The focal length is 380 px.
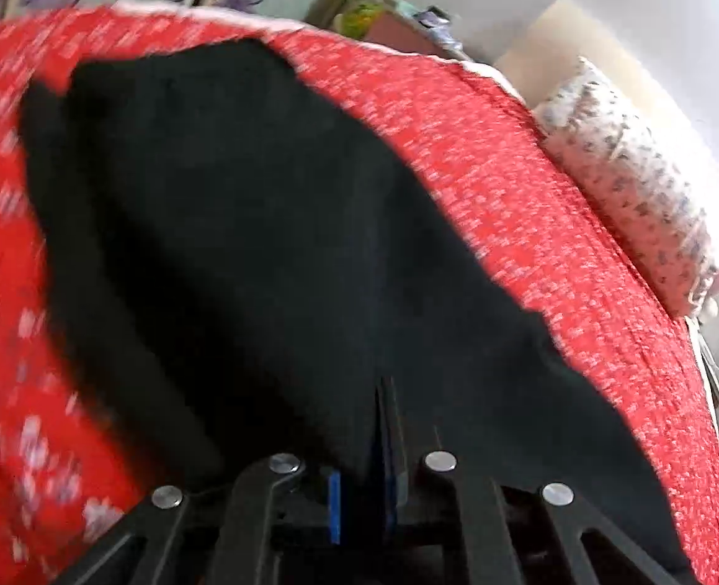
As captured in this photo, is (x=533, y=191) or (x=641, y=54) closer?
(x=533, y=191)

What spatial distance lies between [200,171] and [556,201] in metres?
0.70

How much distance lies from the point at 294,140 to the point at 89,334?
133mm

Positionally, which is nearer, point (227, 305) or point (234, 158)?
point (227, 305)

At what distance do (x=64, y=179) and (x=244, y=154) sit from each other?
0.08 metres

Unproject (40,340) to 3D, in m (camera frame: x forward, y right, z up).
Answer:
(0.083, -0.096, -0.014)

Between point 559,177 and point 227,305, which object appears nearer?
point 227,305

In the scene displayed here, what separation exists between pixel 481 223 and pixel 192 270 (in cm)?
32.2

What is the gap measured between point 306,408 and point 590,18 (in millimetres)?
1840

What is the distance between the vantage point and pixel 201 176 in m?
0.13

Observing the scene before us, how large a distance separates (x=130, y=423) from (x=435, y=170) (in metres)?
0.36

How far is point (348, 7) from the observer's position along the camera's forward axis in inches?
57.24

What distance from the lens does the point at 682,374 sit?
25.31 inches

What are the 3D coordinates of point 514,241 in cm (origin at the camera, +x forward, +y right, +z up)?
(39.7, 17.2, 5.7)

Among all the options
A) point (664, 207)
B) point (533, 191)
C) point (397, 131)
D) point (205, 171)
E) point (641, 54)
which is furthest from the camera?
point (641, 54)

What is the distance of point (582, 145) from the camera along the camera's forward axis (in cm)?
83.0

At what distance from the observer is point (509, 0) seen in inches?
48.86

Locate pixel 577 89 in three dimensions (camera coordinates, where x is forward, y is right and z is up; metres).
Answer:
(1.055, 0.775, 0.727)

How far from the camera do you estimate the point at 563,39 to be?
1.16 metres

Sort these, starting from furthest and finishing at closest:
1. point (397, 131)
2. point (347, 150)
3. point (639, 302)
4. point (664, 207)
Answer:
point (664, 207) → point (639, 302) → point (397, 131) → point (347, 150)

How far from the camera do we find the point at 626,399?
0.36m

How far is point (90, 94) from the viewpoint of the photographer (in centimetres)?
11.4

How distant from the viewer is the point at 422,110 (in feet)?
1.56
